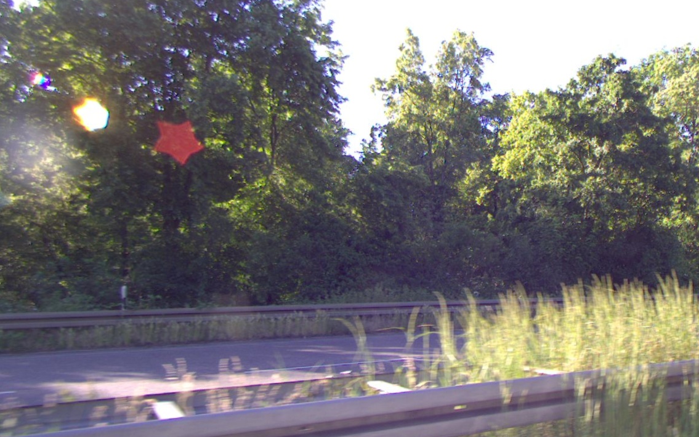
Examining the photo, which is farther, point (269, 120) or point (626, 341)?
point (269, 120)

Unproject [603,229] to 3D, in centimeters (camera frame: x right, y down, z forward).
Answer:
(994, 38, 2270)

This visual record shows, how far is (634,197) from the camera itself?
2398 centimetres

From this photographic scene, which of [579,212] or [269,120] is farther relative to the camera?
[579,212]

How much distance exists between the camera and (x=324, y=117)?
20996 millimetres

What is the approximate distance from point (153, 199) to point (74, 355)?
802 cm

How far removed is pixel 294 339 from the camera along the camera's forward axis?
13332mm

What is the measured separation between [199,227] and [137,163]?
3.02 m

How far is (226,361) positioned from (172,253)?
1027 cm

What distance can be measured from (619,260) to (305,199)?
1308cm

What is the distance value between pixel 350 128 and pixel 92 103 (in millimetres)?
39041

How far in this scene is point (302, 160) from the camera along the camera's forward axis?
2026cm

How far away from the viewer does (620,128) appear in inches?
1001

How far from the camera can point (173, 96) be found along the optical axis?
53.5 feet

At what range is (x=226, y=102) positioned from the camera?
16651 mm

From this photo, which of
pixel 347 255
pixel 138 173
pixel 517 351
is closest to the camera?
pixel 517 351

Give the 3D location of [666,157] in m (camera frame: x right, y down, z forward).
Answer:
(12.94, -2.45, 23.46)

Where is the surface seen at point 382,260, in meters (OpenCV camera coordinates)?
(1.14, 1.34, 20.15)

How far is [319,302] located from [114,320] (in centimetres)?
457

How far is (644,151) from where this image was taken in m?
23.7

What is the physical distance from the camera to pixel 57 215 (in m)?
28.0

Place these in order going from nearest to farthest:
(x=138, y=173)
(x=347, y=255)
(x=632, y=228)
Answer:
(x=138, y=173), (x=347, y=255), (x=632, y=228)
